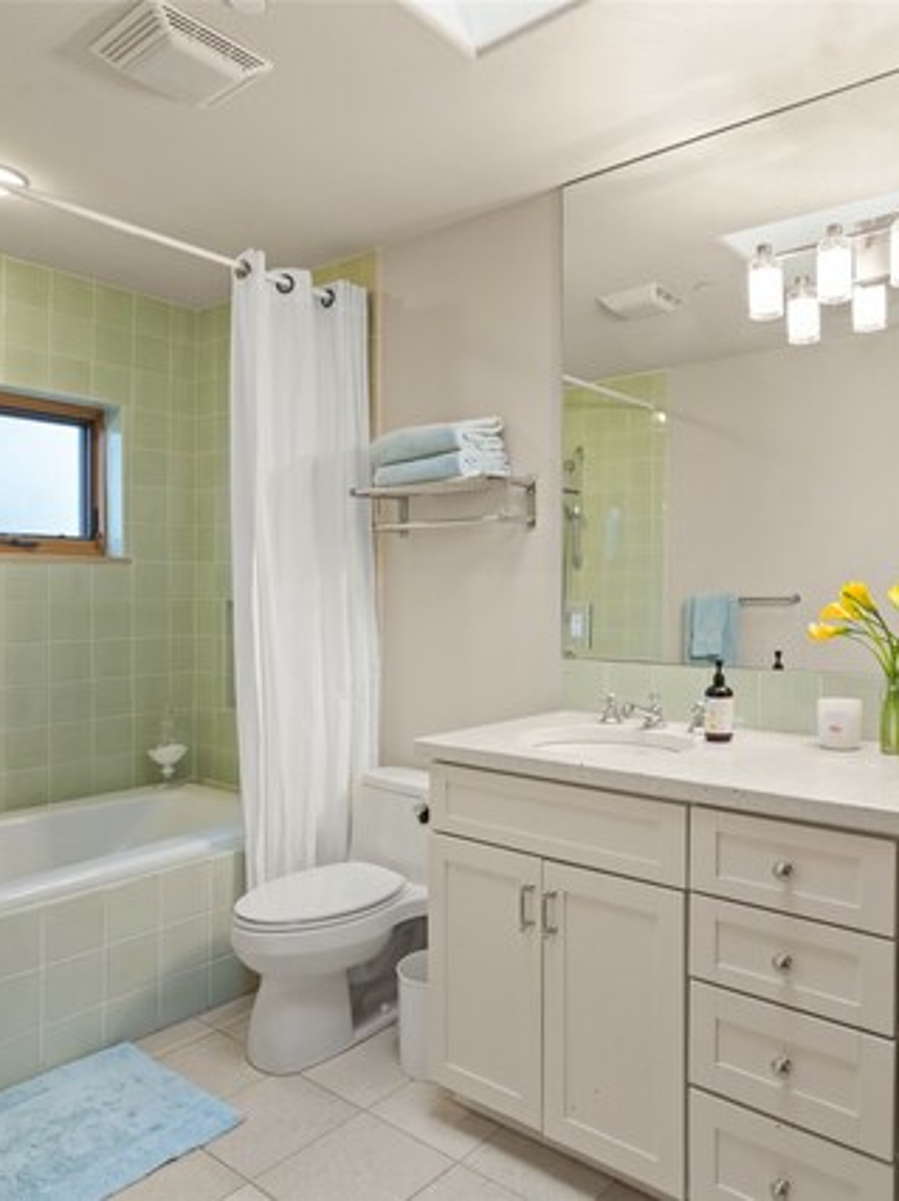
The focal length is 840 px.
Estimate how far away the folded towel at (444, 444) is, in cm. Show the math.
Edges: (369, 452), (504, 427)
Physical size ≈ 39.8 cm
Size in the image = √((504 − 369)² + (452 − 427)²) = 137 px
Depth = focal length × physical size ÷ size in the image = 840 × 39.8 ÷ 137 = 244.0 cm
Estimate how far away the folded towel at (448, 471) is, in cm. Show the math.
Edges: (373, 474), (508, 460)
Physical size ≈ 38.8 cm
Size in the image = √((508 − 373)² + (474 − 460)²) = 136 px
Depth = focal length × physical size ÷ size in the image = 840 × 38.8 ÷ 136 = 239.6 cm
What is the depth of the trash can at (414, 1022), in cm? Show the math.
Edges: (413, 951), (412, 1078)
Physical size ≈ 31.8 cm
Size in the image = √((413 − 412)² + (1078 − 951)²) = 127 px
Depth = focal length × physical size ÷ size in the image = 840 × 31.8 ÷ 127 = 210.3 cm
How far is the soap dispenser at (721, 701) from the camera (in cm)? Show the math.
Edges: (718, 659), (718, 742)
Physical size ≈ 19.1 cm
Size in the image = 742 − 659 = 83 px
Depth = focal length × physical size ÷ size in the image = 840 × 19.1 ÷ 83 = 193.3 cm
